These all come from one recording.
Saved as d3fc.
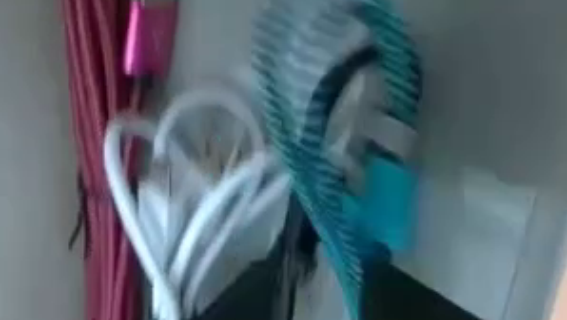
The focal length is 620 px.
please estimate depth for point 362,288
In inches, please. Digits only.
3.8

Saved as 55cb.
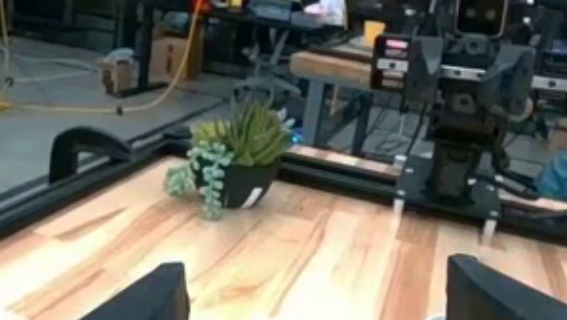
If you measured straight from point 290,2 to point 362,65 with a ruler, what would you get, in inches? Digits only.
78.3

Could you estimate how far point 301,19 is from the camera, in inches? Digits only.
146.7

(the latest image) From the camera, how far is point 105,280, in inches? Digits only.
18.8

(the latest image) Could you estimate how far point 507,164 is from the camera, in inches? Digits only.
30.0

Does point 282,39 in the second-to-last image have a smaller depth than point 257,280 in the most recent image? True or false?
true

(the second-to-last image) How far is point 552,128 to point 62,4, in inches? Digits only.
4.8

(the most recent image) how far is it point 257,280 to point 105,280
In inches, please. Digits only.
5.0

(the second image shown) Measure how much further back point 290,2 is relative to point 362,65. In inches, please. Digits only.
73.3

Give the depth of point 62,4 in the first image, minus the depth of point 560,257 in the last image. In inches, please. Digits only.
-20.3

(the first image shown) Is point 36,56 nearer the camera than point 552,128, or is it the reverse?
point 552,128

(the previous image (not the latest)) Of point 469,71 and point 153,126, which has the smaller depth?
point 469,71

